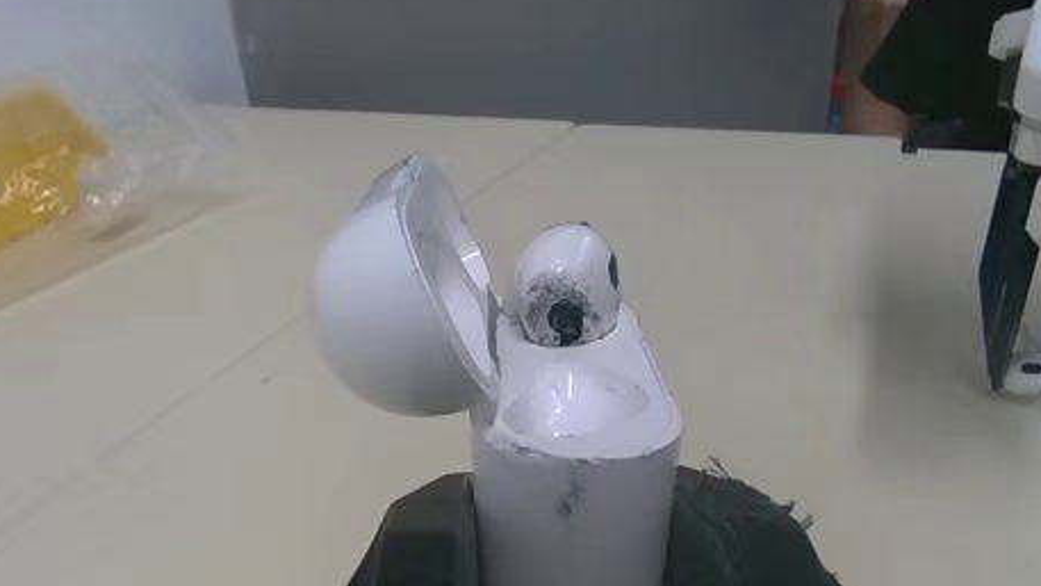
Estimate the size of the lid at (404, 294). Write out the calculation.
Actual span ≈ 2.4 cm
Edges: (400, 165), (408, 414)
Span in pixels = sqrt((408 - 400)^2 + (414 - 165)^2) = 249 px
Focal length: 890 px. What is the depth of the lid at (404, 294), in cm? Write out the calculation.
Distance = focal length * actual span / span in pixels = 890 * 2.4 / 249 = 8.6 cm
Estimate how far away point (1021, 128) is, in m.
0.222
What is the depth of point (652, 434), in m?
0.080
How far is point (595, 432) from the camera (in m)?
0.079
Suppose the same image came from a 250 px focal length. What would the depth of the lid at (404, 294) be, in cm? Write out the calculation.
Distance = focal length * actual span / span in pixels = 250 * 2.4 / 249 = 2.4 cm
